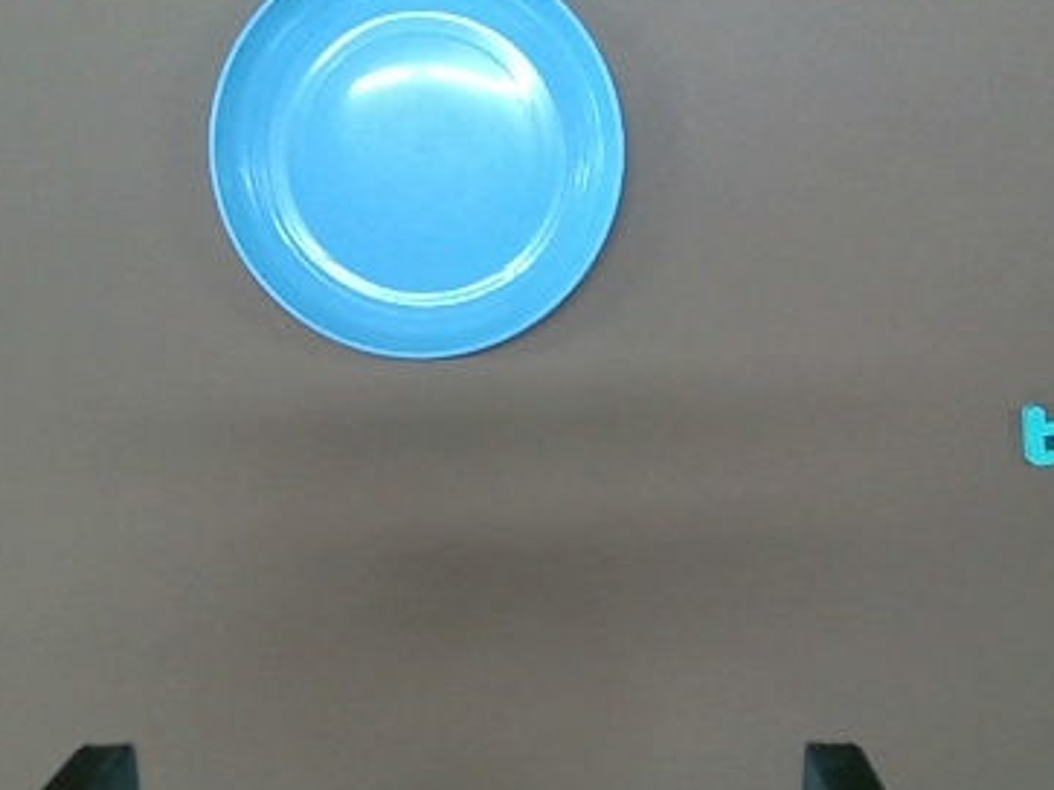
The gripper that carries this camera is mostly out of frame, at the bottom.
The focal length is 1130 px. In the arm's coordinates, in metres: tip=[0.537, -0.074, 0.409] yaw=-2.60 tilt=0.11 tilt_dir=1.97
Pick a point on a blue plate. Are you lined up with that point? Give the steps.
Blue plate: pixel (416, 149)
Where the gripper would land: (536, 315)
Error right in the picture: about -0.057 m
Error up in the picture: about 0.081 m
Picture right, in the arm's axes = (cos(yaw), sin(yaw)) = (cos(-2.60), sin(-2.60)) = (-0.857, -0.516)
Picture up, in the arm's axes = (-sin(yaw), cos(yaw)) = (0.516, -0.857)
Move = error right * picture right + error up * picture up = -0.057 * (-0.857, -0.516) + 0.081 * (0.516, -0.857) = (0.091, -0.040) m
Target = tip + move = (0.537, -0.074) + (0.091, -0.040) = (0.628, -0.114) m
Length of the move = sqrt(0.091^2 + (-0.040)^2) = 0.099 m
Lined up (within 0.02 m)? 0.099 >= 0.02, so no
